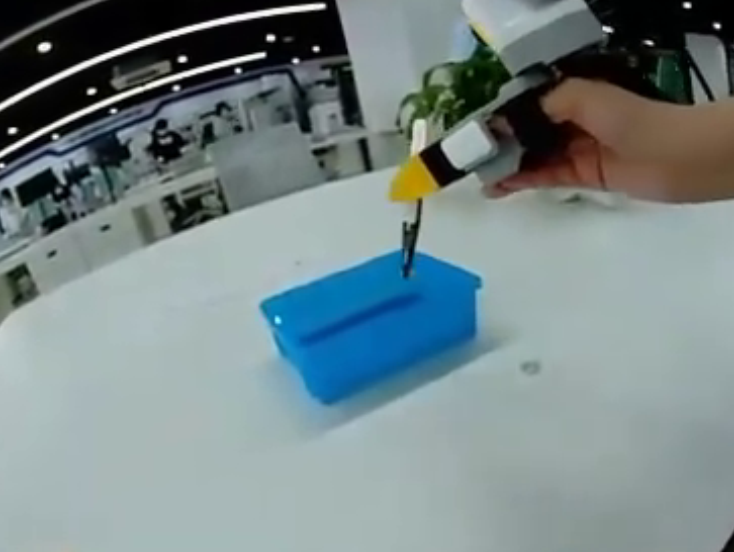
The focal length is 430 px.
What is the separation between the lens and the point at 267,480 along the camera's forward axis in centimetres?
25.1

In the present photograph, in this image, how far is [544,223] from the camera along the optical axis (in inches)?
24.41

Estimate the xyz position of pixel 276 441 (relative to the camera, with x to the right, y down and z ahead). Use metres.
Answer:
(-0.065, 0.118, 0.284)

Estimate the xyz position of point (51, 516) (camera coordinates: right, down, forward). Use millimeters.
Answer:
(-251, 179, 228)

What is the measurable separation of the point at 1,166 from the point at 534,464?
20.896 feet

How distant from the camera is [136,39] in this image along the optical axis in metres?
3.741

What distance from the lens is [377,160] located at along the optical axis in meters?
3.719

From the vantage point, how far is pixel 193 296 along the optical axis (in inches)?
23.32

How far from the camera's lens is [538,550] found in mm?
174

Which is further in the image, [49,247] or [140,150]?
[140,150]

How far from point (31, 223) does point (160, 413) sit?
5575mm

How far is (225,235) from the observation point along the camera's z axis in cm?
88.6

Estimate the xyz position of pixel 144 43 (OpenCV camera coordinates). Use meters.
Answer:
(-2.293, -2.707, 3.741)

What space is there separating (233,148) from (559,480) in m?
1.706

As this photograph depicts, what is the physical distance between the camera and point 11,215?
159.12 inches

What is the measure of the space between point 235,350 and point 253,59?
17.918ft

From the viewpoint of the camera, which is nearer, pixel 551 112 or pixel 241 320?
pixel 551 112

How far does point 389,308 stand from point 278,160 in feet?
4.824

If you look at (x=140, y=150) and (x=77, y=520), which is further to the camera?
(x=140, y=150)

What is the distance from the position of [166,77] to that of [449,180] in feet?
18.550

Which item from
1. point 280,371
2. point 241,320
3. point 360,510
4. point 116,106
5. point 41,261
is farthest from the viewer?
point 116,106

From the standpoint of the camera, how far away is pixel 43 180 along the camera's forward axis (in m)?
4.124

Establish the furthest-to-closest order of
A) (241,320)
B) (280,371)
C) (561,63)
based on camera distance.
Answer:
(241,320)
(280,371)
(561,63)
